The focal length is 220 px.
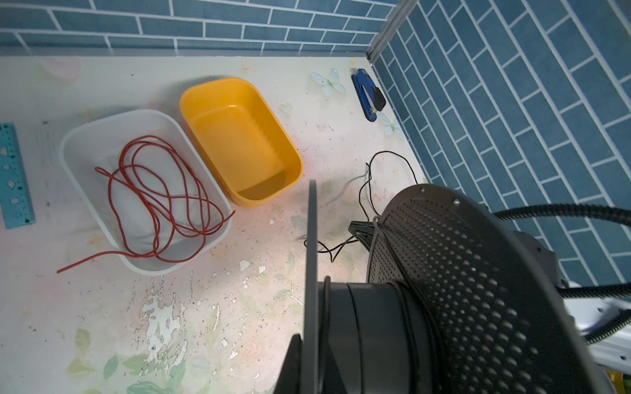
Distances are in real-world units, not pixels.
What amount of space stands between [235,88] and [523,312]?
53.6cm

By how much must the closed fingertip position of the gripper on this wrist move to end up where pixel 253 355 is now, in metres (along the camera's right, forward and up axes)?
(-0.093, 0.300, -0.182)

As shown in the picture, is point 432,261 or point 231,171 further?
point 231,171

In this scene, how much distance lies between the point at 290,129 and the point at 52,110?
43.0 centimetres

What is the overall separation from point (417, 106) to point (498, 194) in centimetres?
35.4

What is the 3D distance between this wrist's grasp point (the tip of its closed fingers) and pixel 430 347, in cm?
6.0

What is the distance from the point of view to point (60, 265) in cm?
32.8

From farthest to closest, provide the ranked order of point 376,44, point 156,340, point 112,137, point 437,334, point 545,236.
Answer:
1. point 376,44
2. point 545,236
3. point 112,137
4. point 156,340
5. point 437,334

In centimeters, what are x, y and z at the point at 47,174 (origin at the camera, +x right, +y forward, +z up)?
(-41.1, 35.1, 6.3)

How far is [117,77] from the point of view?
431 mm

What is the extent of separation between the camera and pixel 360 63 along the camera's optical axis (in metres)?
0.745

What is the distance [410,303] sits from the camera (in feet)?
0.384

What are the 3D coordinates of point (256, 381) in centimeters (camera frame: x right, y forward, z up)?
(-8.8, 38.5, -27.0)

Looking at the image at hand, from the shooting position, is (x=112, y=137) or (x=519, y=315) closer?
(x=519, y=315)

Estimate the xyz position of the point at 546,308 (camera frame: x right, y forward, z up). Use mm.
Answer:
(67, 62, -24)

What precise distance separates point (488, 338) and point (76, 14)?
0.683 meters

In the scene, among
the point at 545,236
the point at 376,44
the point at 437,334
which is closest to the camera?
the point at 437,334

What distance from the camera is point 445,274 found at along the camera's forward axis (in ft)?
0.330

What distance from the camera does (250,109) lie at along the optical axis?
50.7 cm

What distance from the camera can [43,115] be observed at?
0.370 metres

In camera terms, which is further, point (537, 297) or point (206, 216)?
point (206, 216)

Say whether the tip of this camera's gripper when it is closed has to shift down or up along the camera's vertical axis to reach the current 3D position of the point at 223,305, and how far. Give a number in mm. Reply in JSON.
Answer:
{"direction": "down", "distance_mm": 99}

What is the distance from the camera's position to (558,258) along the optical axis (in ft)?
1.855

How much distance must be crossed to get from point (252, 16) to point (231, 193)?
1.393 ft

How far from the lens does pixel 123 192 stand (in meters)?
0.380

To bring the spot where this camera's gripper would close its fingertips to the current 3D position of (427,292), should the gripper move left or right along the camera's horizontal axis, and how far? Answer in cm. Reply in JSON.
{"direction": "right", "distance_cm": 6.2}

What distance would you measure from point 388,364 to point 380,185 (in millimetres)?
574
